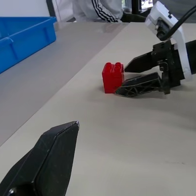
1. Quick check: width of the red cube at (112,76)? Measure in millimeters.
About 34 millimeters.
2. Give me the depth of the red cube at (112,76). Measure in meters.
About 0.302 meters.
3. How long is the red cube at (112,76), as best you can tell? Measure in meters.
About 0.050 meters.
